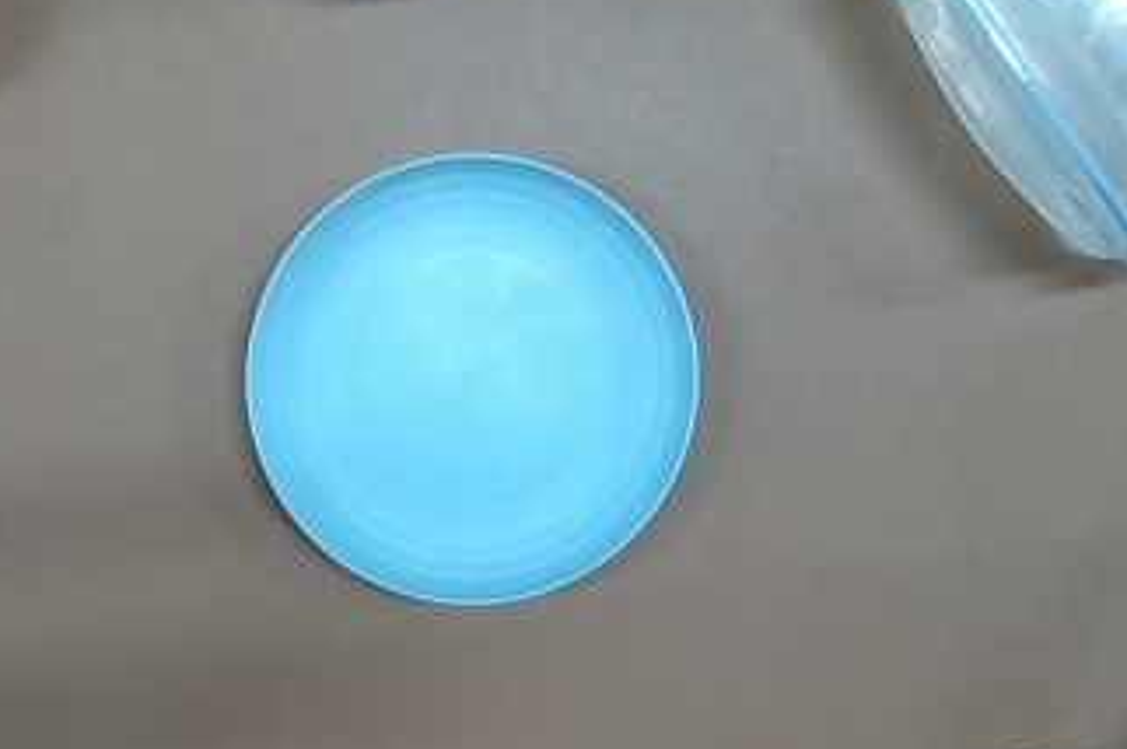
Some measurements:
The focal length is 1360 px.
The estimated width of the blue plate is twenty centimetres.
